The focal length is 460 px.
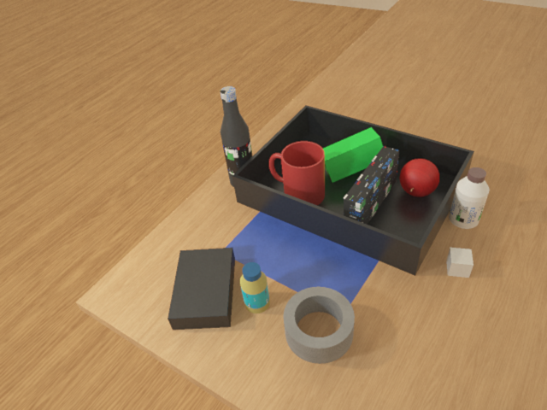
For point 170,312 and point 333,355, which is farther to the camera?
point 170,312

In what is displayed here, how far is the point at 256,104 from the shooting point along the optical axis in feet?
8.103

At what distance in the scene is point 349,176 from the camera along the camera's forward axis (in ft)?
3.355

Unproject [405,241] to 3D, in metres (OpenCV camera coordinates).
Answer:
(0.225, 0.062, 0.782)

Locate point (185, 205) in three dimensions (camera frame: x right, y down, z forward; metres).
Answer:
(-0.192, 0.001, 1.002)

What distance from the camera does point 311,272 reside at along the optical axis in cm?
84.4

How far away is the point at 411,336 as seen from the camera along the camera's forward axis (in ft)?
2.411

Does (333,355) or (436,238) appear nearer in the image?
(333,355)

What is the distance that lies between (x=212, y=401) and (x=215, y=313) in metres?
0.700

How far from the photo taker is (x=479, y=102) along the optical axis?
119.3 centimetres

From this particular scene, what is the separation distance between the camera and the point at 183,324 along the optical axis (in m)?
0.766

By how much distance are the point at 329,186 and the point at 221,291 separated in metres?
0.359

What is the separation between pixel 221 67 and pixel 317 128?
1846 mm

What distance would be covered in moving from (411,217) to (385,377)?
0.344 m

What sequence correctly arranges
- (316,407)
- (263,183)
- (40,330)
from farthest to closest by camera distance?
(40,330)
(263,183)
(316,407)

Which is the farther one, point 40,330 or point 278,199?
point 40,330

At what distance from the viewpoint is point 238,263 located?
0.873m

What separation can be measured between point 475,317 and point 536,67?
35.09 inches

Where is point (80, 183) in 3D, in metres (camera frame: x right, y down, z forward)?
(-0.886, -0.100, 2.106)

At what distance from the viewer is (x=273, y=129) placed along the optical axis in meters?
1.183

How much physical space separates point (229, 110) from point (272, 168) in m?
0.157

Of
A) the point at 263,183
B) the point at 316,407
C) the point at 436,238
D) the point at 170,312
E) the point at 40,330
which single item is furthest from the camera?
the point at 40,330

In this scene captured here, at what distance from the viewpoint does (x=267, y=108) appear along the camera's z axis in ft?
7.976
